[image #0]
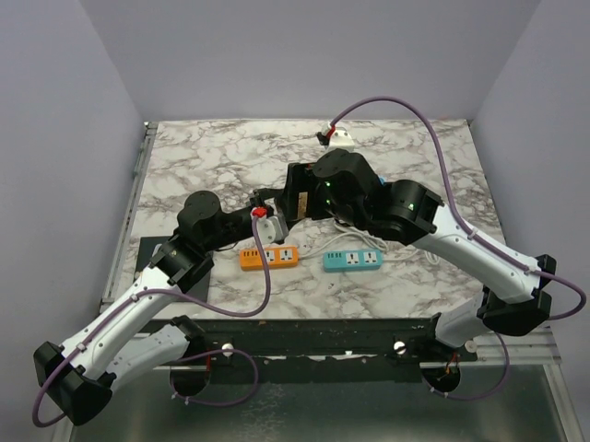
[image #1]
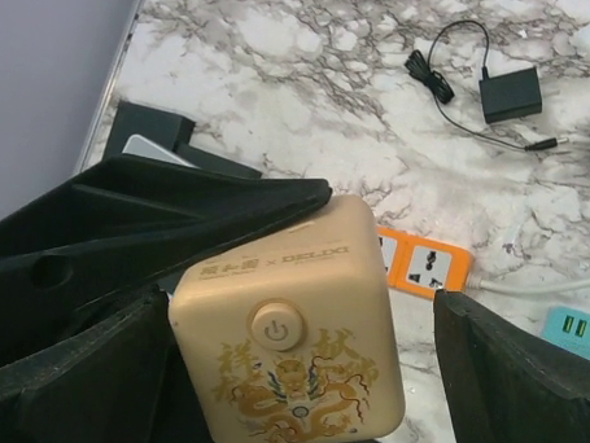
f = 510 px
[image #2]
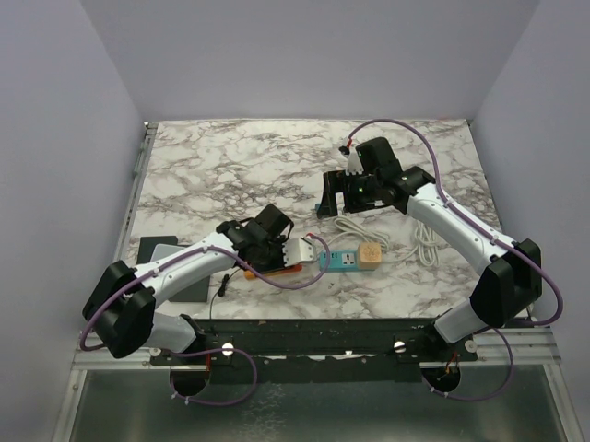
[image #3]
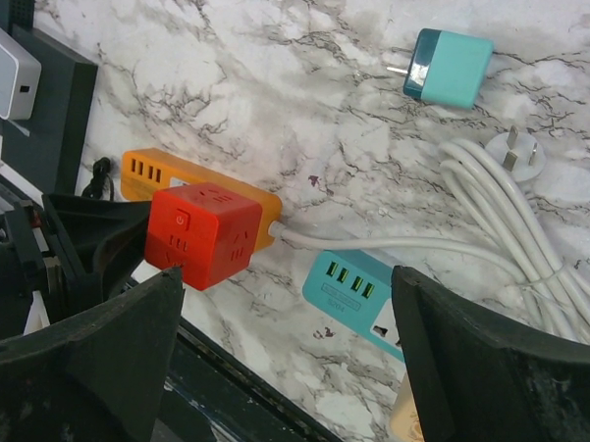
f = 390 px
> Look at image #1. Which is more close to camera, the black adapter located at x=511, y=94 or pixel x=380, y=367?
Pixel x=380, y=367
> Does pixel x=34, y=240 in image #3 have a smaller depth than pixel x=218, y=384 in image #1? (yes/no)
No
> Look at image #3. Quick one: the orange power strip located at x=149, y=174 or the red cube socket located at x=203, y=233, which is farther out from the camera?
The orange power strip
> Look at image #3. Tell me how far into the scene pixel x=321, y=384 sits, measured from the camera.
358 mm
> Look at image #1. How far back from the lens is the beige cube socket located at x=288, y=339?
121 mm
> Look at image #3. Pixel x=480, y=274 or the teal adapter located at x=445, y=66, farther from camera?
Pixel x=480, y=274
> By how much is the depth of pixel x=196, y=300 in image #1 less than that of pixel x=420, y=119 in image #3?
147 mm
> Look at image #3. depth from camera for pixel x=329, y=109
299 mm
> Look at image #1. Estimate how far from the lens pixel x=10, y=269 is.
142 mm
